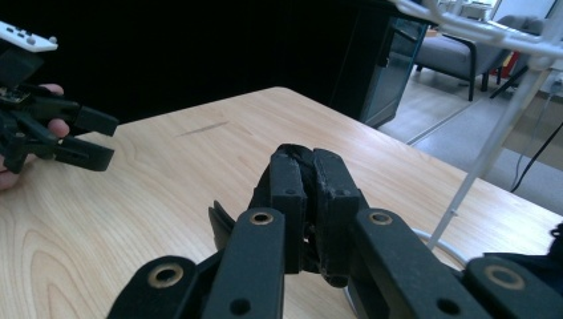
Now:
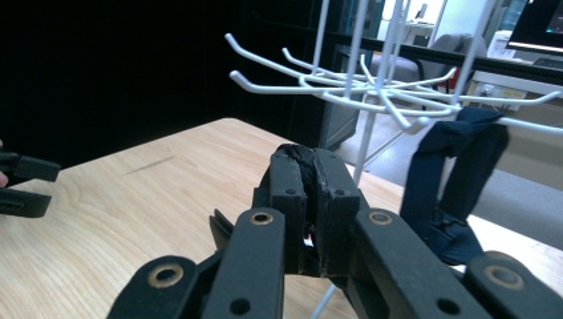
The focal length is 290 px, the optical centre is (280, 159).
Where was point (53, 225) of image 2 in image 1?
[111, 181]
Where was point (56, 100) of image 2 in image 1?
[104, 58]
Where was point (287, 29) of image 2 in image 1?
[336, 0]
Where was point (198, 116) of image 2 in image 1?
[237, 86]
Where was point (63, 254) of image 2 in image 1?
[122, 212]
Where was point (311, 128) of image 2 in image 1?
[351, 108]
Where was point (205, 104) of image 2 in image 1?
[245, 74]
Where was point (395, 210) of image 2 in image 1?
[472, 203]
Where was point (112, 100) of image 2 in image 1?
[156, 62]
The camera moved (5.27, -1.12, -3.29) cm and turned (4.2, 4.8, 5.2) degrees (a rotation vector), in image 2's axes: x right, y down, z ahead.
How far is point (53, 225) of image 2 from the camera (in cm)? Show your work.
In image 1: (111, 181)
Lens distortion: small
Corrected for the turn = (111, 181) rotated by (-4.2, -4.8, -5.2) degrees = (79, 222)
Disparity in x = 79 - 53 = 26 px
Pixels from centre = 79 - 280 = -201 px
Depth = (focal length * move right - pixels from centre * move ahead) / disparity = (290 * 5.27 - (-201) * (-3.29)) / 26 = (1528.3 - 661.29) / 26 = 867.01 / 26 = 33.3 cm
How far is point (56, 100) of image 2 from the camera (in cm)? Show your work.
In image 1: (104, 58)
Lens distortion: small
Corrected for the turn = (104, 58) rotated by (-4.2, -4.8, -5.2) degrees = (65, 94)
Disparity in x = 65 - 56 = 9 px, too small to triangulate
Depth by eye ≈ 87.6 cm
